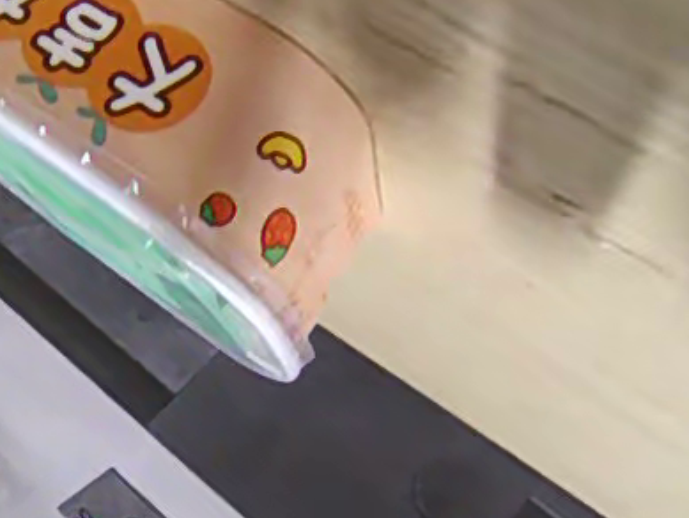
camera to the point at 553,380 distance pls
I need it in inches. around 10.4 inches
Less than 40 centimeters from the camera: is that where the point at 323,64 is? yes
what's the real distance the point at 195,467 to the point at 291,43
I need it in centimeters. around 34.5 centimeters
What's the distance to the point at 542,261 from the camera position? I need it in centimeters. around 21.1 centimeters
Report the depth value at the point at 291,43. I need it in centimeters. around 19.3 centimeters
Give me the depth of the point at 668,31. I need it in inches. around 5.3 inches
